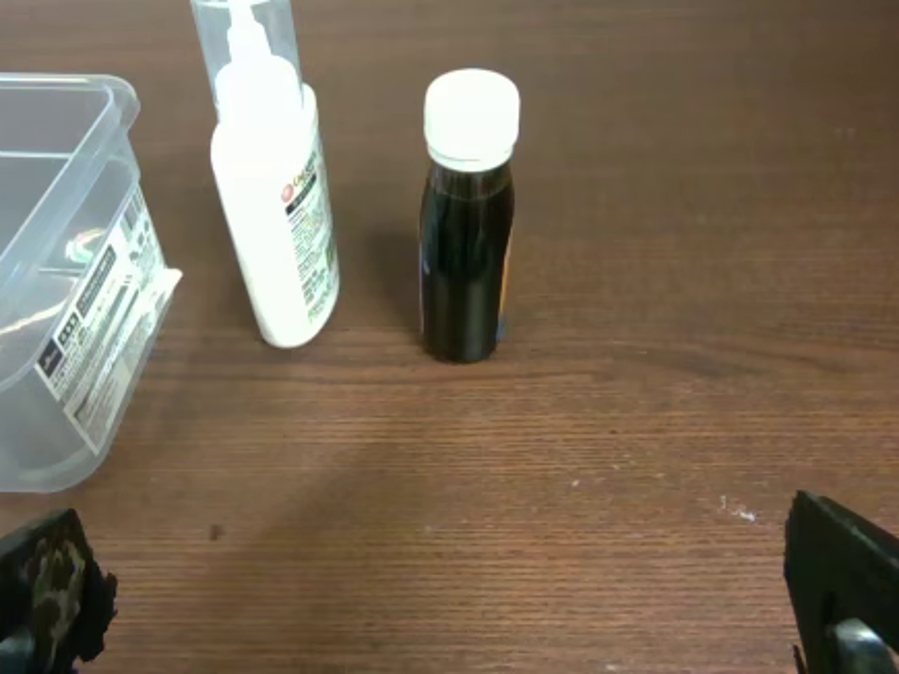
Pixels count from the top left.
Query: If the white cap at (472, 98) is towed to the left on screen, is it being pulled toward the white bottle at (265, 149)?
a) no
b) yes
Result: b
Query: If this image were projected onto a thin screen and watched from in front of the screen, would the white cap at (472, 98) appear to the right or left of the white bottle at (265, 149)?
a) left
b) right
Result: b
